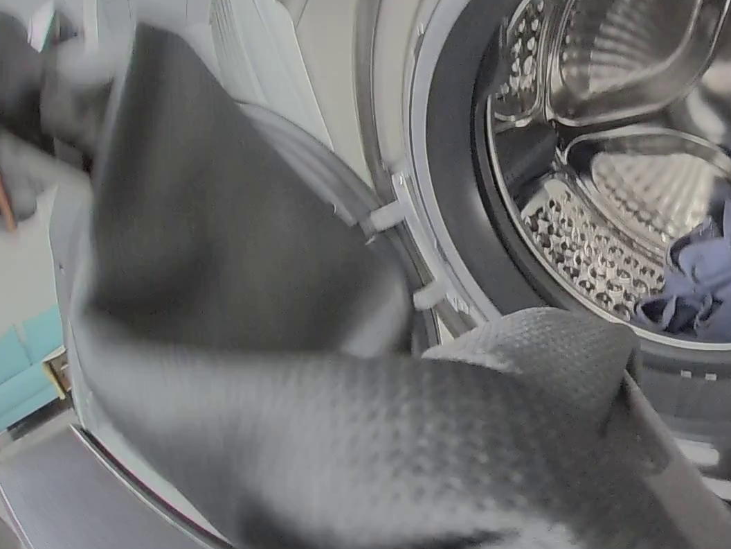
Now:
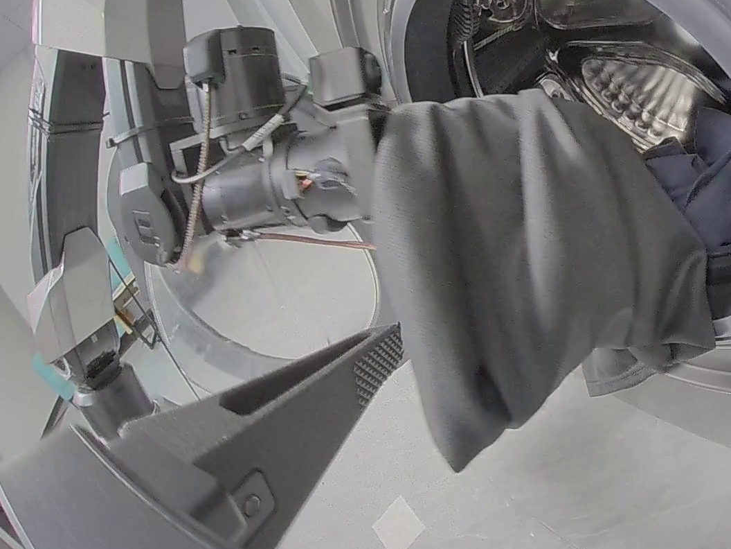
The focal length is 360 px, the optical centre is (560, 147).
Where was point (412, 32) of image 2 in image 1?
[449, 49]
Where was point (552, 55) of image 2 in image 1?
[560, 154]
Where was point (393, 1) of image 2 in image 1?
[438, 3]
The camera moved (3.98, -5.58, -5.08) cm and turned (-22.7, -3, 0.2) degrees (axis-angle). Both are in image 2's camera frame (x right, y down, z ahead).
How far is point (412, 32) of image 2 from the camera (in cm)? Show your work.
Same point in image 1: (449, 49)
Lens distortion: too large to triangulate
Depth ≈ 21.6 cm
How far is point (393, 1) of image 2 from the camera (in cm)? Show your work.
Same point in image 1: (438, 3)
Lens distortion: too large to triangulate
Depth ≈ 19.0 cm
